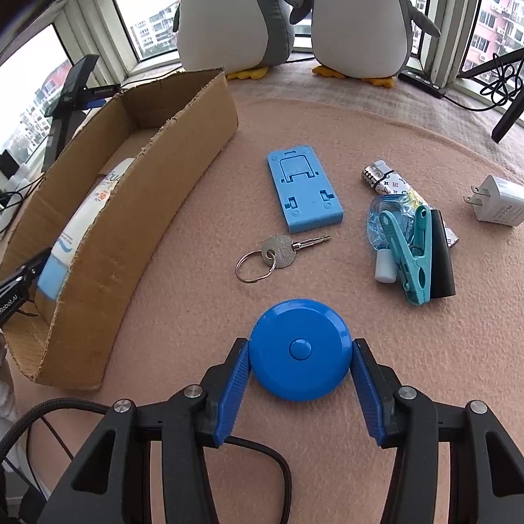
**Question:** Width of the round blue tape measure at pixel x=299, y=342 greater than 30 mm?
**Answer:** Yes

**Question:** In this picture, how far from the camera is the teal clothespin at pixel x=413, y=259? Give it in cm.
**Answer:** 12.1 cm

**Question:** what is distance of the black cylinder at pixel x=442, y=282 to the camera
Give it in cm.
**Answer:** 12.3 cm

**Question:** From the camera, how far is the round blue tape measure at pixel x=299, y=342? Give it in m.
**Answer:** 0.111 m

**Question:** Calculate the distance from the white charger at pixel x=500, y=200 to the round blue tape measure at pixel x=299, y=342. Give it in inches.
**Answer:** 6.4 in

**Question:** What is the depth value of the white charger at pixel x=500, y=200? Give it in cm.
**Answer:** 12.4 cm

